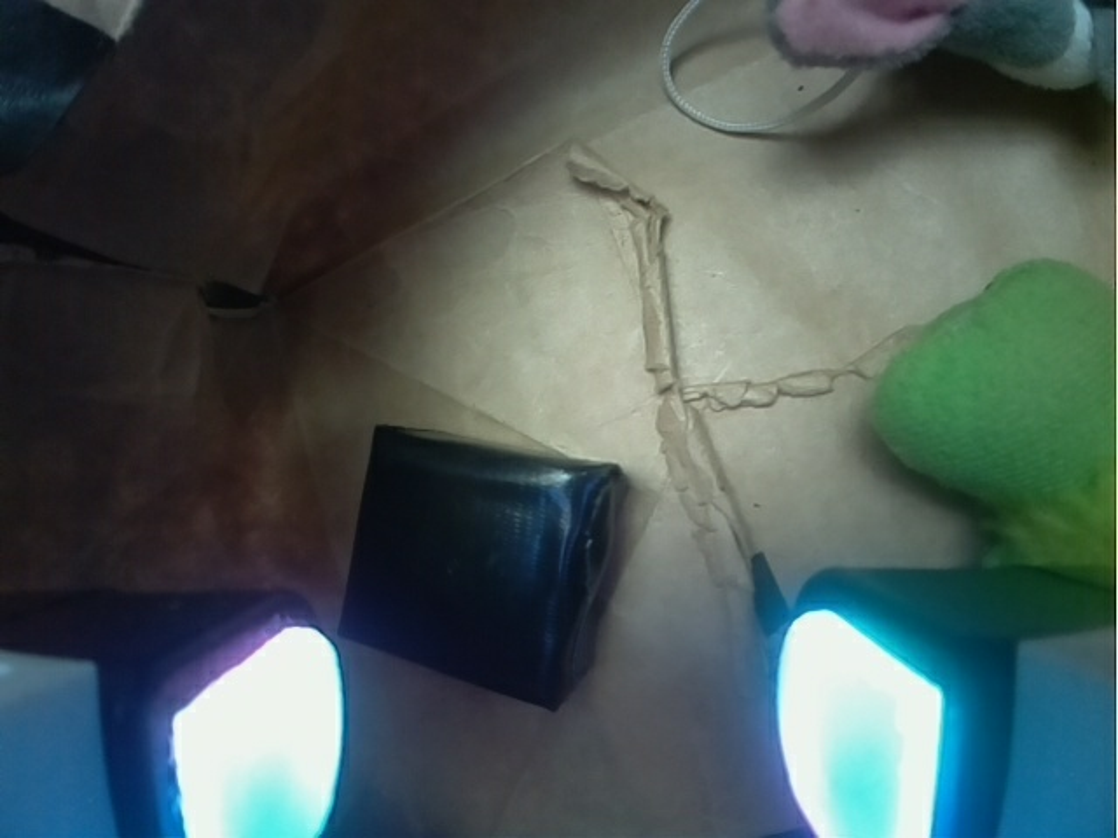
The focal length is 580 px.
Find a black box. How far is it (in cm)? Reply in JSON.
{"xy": [483, 557], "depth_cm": 9.8}
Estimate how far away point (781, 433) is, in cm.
10.5
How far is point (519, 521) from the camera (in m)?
0.096
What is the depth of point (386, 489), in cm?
10.6
